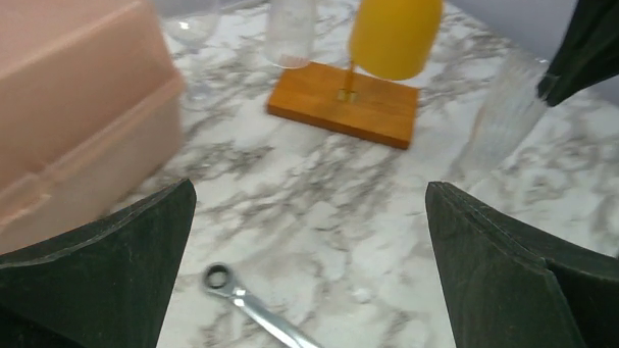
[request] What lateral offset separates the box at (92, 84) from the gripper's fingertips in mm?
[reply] 201 left
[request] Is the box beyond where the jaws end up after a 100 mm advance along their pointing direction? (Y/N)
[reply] Y
